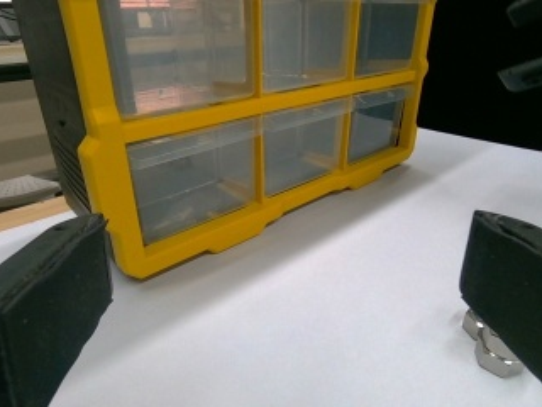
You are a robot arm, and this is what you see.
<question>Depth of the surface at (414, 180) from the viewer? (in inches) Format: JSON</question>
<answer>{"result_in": 17.8}</answer>
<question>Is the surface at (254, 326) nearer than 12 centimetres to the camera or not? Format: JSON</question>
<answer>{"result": false}</answer>
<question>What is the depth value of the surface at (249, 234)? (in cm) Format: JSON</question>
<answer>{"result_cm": 32.9}</answer>
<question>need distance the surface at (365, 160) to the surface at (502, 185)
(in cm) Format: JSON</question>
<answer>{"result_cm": 15.8}</answer>
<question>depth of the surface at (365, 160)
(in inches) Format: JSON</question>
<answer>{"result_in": 17.3}</answer>
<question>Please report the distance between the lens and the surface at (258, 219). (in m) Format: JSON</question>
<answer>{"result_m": 0.333}</answer>
